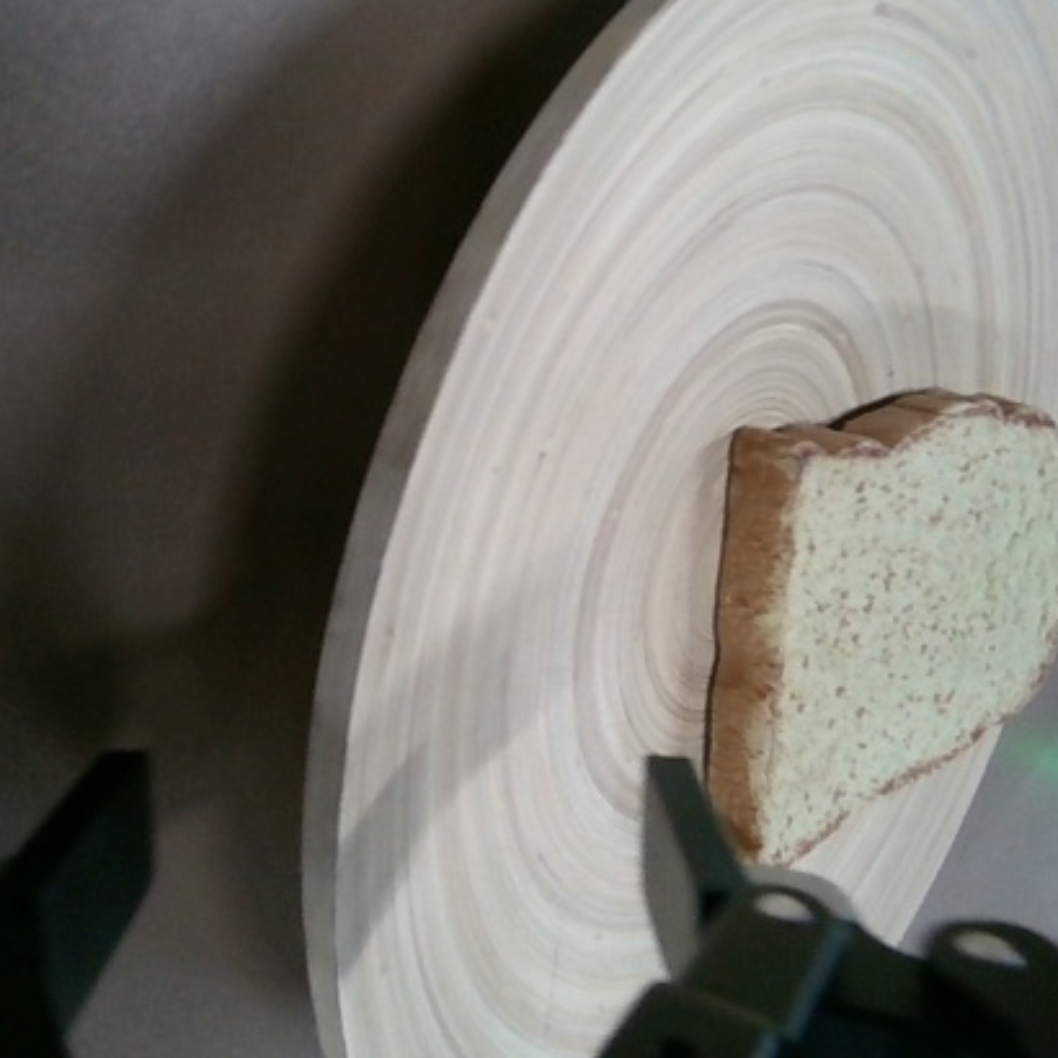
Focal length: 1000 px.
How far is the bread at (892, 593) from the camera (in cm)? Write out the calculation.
Actual span ≈ 11.4 cm
Endpoints: (876, 796), (908, 395)
Apparent span = sqrt((908 - 876)^2 + (796 - 395)^2) = 402 px
Depth = focal length * actual span / apparent span = 1000 * 11.4 / 402 = 28.4 cm
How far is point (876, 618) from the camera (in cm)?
26.5
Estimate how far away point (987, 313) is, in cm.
29.4
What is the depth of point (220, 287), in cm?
14.7
